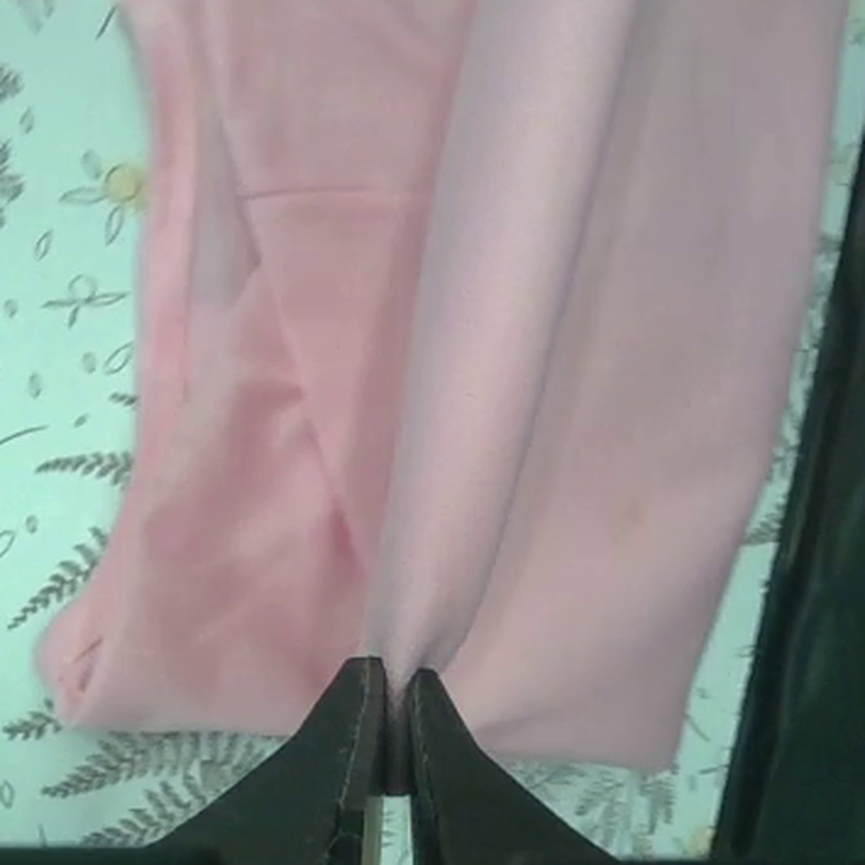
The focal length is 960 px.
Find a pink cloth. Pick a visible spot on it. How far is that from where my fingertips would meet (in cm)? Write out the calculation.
Where the fingertips would meet: pixel (389, 689), depth ≈ 14.9 cm
Pink cloth: pixel (463, 394), depth ≈ 16.4 cm
Forward = object depth - fingertip depth = 16.4 - 14.9 = 1.5 cm
Right of the fingertips ≈ 1.2 cm
Down from the fingertips ≈ -4.8 cm
Total distance = √(forward² + right² + down²) = √(1.5² + 1.2² + (-4.8)²) = 5.2 cm
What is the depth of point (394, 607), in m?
0.15
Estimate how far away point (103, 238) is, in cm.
26.1
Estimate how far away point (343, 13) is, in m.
0.28
